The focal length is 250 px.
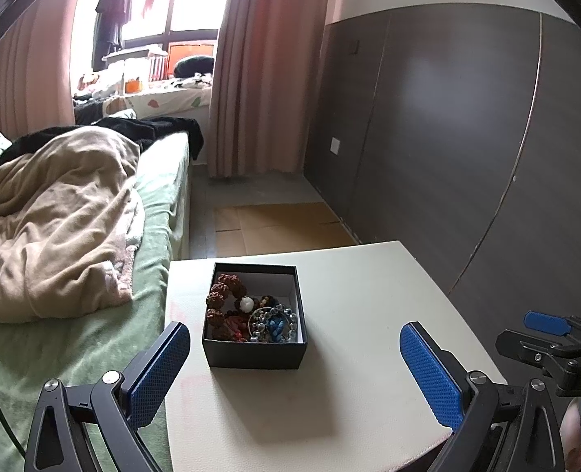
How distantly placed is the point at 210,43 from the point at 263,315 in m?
2.427

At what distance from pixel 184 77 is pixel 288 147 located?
924 mm

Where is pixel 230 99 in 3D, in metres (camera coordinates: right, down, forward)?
(-0.360, -0.822, 1.315)

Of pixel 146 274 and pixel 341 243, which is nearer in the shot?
pixel 146 274

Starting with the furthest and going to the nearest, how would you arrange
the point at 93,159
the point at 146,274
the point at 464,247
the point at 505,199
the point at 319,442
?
1. the point at 464,247
2. the point at 505,199
3. the point at 93,159
4. the point at 146,274
5. the point at 319,442

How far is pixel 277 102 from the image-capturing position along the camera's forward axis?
4.765 feet

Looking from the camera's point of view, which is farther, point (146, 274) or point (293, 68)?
point (293, 68)

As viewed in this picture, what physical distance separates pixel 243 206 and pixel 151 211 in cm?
92.3

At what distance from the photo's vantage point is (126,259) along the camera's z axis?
348 mm

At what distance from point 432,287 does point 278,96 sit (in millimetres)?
1468

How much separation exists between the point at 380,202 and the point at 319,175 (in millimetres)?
654

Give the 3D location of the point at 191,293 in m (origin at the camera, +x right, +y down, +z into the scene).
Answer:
(-0.138, 0.079, 0.326)

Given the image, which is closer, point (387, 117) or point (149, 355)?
point (149, 355)

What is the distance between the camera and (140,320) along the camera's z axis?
0.916 ft

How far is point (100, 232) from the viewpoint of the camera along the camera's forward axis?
35.5cm

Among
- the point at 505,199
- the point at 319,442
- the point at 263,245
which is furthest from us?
the point at 263,245

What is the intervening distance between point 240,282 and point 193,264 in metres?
0.121

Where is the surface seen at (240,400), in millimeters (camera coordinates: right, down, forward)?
(-52, 170, 216)

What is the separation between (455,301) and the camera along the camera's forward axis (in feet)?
2.219

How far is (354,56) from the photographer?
1.059 meters

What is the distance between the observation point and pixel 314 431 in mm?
195

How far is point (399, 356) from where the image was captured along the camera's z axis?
27.6 cm

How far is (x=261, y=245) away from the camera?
1150 millimetres
